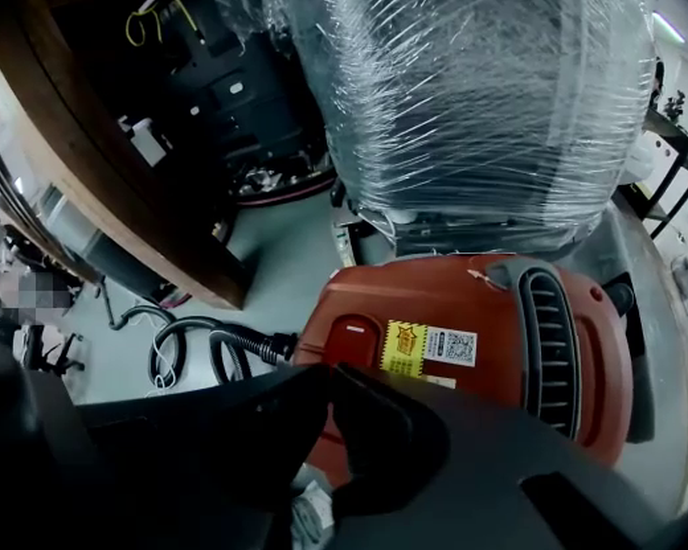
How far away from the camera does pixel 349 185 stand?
36.5 cm

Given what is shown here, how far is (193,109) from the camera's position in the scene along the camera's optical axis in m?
0.55

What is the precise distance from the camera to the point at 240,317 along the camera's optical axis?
70.2 centimetres

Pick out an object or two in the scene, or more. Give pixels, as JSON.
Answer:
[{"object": "yellow label", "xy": [406, 348]}, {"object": "large plastic-wrapped load", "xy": [473, 70]}, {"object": "raised red rectangular switch", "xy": [353, 329]}]

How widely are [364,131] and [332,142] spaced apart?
0.14 m

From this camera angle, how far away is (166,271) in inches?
17.83

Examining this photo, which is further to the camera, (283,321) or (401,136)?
(283,321)

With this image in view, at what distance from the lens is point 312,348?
5.89 inches

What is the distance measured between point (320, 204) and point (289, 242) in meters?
0.25

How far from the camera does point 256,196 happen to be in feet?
3.08

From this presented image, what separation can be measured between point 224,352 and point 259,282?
0.981 ft

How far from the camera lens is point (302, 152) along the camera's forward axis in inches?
31.72

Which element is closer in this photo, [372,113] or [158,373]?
[372,113]

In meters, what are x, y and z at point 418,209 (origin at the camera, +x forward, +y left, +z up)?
(0.327, -0.131, 0.112)

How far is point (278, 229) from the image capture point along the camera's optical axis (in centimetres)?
89.0

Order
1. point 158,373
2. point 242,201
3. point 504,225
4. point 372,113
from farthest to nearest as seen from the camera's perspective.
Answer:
point 242,201
point 158,373
point 504,225
point 372,113

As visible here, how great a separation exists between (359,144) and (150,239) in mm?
508

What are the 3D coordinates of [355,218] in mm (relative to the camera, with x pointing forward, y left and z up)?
(669, -40, 193)
